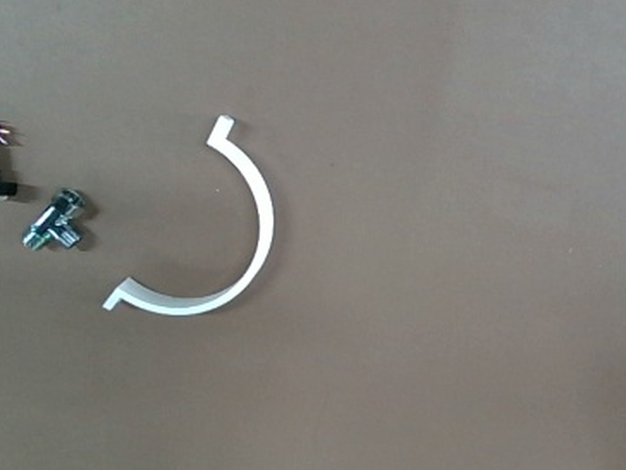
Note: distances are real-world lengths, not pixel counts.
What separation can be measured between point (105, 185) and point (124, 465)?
0.263 meters

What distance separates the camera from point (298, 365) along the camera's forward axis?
604 mm

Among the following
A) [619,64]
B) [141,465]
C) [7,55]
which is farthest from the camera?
[141,465]

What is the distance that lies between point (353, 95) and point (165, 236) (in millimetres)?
202

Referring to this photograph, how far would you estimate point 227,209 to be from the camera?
22.98 inches

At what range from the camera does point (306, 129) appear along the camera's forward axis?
563mm

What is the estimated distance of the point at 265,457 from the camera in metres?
0.625

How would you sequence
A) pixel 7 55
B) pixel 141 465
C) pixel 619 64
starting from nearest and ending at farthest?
pixel 619 64
pixel 7 55
pixel 141 465

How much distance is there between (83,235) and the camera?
602 mm

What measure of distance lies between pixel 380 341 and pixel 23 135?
1.151 ft

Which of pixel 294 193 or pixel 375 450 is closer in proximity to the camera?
pixel 294 193

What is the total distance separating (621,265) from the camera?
0.553m

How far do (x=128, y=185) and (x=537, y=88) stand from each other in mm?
354

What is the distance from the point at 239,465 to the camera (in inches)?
24.77

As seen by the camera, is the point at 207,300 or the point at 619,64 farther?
the point at 207,300

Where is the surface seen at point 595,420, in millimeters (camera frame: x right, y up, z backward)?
(259, -171, -582)

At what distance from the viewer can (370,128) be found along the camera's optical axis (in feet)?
1.825

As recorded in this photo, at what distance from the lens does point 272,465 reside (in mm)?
626

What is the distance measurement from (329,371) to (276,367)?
0.048m

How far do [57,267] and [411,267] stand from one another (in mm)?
309

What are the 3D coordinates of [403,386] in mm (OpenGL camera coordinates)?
(82, -137, -596)

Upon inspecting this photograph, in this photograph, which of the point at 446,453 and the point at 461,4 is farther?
the point at 446,453

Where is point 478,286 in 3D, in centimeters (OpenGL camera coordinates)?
(14.5, -4.5, -57.1)
